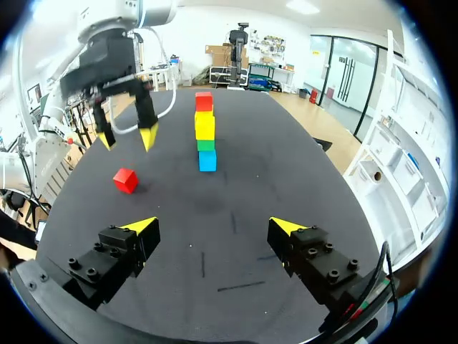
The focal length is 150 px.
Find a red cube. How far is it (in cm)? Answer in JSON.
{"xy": [126, 180], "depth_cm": 20.9}
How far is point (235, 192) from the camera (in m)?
0.243
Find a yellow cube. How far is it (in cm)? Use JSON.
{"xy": [204, 122], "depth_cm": 23.1}
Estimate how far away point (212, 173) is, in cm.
27.4
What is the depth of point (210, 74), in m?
3.271
